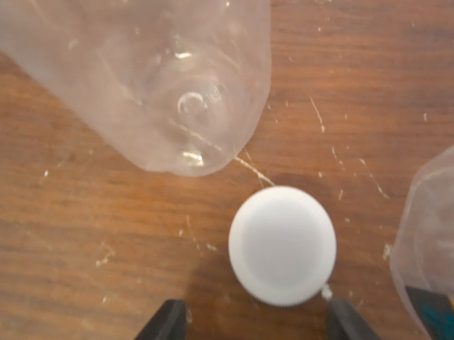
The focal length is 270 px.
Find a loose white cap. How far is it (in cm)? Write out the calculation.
Position in the image: (281, 245)
Edge pixels: (228, 246), (336, 246)
Span in the image = 336 - 228 = 108 px
Real span ~ 4.1 cm
Distance from the camera = focal length * real span / span in the image = 270 * 4.1 / 108 = 10.2 cm
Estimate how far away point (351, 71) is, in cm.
13.1
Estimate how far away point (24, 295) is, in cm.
10.7
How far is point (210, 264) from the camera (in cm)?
10.8
